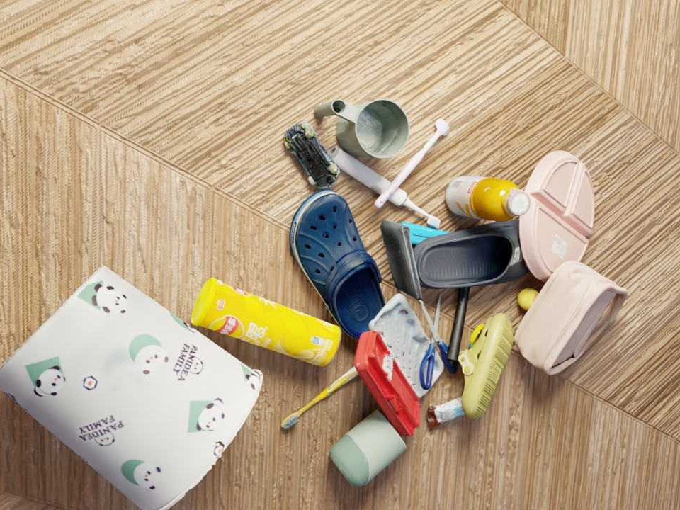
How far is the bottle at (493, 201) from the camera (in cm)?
101.7
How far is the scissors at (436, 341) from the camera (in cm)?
108.7
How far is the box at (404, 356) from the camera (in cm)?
104.3
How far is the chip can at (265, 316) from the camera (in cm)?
96.6
